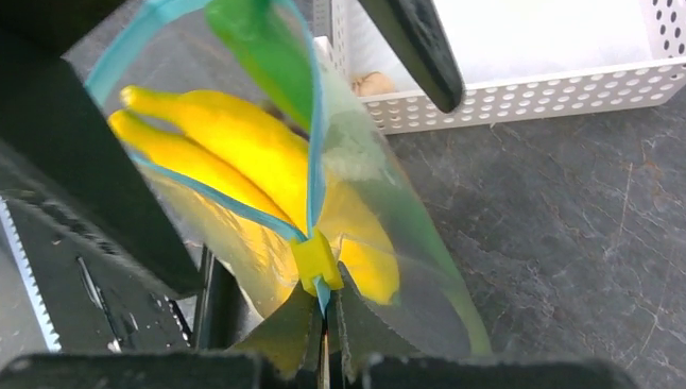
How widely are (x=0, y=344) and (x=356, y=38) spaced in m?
0.46

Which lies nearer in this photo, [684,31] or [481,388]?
[481,388]

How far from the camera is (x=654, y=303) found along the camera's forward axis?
34.9 cm

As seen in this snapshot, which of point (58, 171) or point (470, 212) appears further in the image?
point (470, 212)

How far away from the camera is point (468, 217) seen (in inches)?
15.50

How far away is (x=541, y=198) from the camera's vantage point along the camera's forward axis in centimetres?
38.8

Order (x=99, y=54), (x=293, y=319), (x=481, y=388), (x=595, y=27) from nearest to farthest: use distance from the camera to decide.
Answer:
(x=481, y=388) → (x=293, y=319) → (x=595, y=27) → (x=99, y=54)

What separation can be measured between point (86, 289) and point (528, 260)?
1.325 feet

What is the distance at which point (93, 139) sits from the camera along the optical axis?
0.11m

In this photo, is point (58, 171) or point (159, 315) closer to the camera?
point (58, 171)

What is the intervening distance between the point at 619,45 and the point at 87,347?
554 mm

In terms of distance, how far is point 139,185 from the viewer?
0.378 ft

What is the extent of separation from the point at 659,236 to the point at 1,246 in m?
0.62

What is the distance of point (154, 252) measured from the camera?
10.2 cm

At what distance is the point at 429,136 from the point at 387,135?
3.9 cm

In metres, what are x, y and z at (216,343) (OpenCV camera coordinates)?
(-0.105, 0.124, 0.372)

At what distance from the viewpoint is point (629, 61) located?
40.9 centimetres

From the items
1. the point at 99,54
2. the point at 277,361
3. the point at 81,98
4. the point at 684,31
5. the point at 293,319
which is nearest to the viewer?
the point at 277,361

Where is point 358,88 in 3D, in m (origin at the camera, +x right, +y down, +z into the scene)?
(0.013, -0.092, 0.405)

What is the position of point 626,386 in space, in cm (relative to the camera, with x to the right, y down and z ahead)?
(2.0, 1.4, 3.3)

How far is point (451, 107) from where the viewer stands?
10.4cm

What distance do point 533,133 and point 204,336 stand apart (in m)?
0.33

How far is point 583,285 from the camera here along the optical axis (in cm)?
36.1
